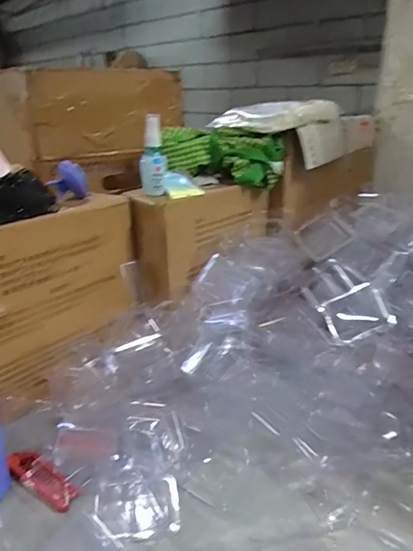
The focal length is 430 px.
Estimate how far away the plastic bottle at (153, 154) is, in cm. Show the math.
Edge pixels: (153, 113), (153, 196)
True size ≈ 12.9 cm
Size in pixels = 196 - 113 = 83 px
Depth = focal length · true size / size in pixels = 430 · 12.9 / 83 = 66.8 cm
